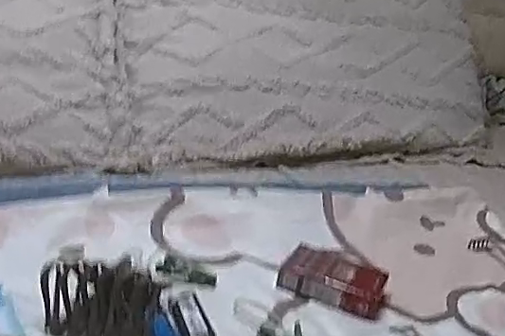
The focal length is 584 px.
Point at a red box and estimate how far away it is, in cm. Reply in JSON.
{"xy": [333, 280], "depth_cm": 48.1}
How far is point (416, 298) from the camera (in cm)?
50.7
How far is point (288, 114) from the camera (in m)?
0.854
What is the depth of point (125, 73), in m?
0.843
